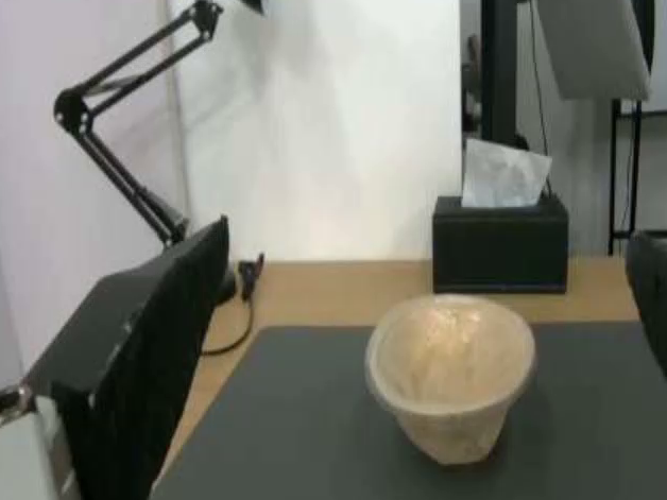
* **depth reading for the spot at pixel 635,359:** 552 millimeters
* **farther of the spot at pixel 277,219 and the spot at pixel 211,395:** the spot at pixel 277,219
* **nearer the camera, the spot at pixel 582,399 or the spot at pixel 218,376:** the spot at pixel 582,399
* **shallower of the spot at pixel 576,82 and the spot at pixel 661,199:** the spot at pixel 576,82
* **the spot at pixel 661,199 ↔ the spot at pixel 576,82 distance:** 1143 millimeters
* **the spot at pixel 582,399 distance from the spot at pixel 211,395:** 395 millimeters
